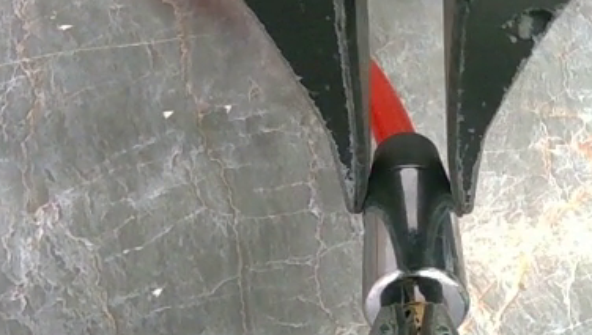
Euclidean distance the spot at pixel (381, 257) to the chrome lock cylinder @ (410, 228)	0.9 centimetres
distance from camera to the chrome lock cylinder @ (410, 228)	15.5 centimetres
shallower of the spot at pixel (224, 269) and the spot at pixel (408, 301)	The spot at pixel (408, 301)
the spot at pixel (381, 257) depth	15.4 centimetres
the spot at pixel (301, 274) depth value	26.7 centimetres
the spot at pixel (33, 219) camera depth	28.5 centimetres
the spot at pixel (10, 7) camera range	31.4 centimetres
